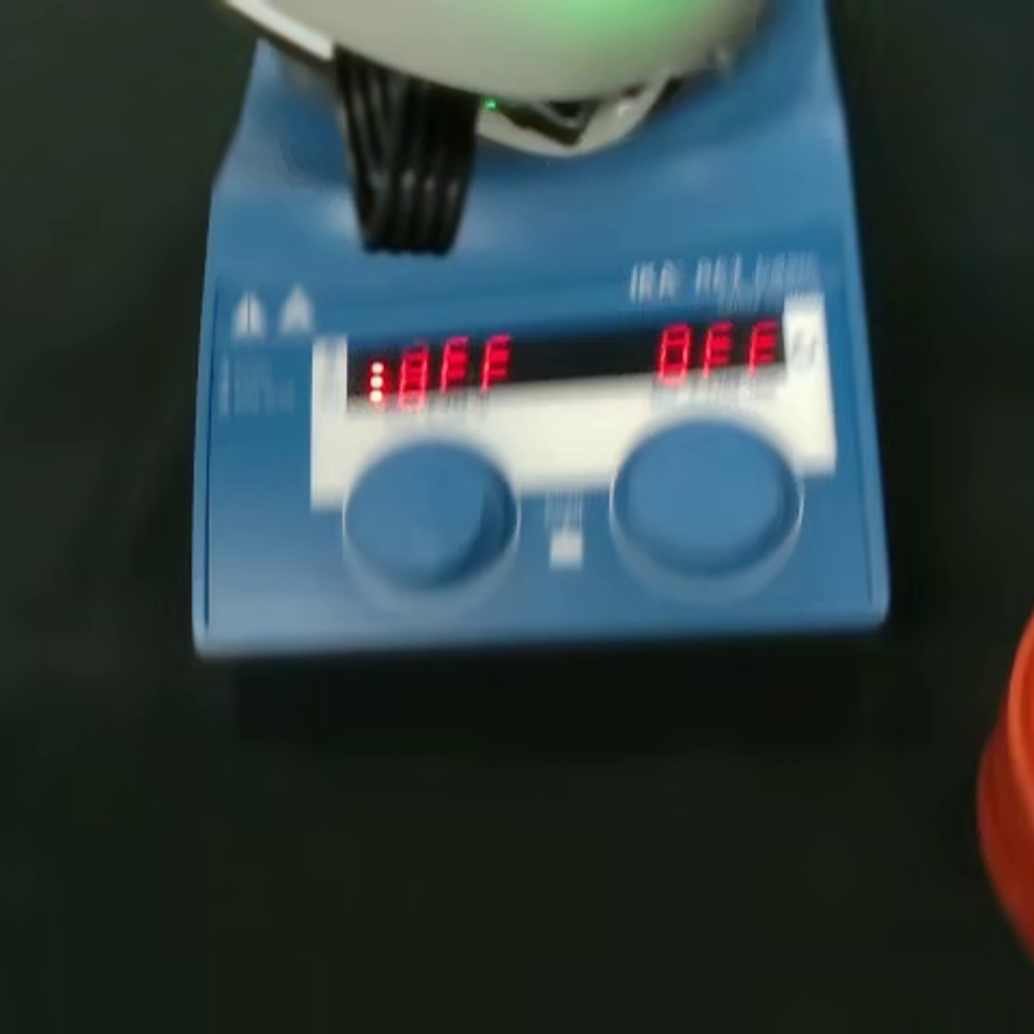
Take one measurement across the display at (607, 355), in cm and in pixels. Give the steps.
Actual size ≈ 10.1 cm
Opposite edges: (350, 379), (781, 340)
Size in pixels = √((781 − 350)² + (379 − 340)²) = 433 px
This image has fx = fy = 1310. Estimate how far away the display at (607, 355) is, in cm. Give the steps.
Distance = focal length × actual size ÷ size in pixels = 1310 × 10.1 ÷ 433 = 30.6 cm
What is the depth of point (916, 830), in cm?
27.7
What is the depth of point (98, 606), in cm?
34.0
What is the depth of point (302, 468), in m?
0.309
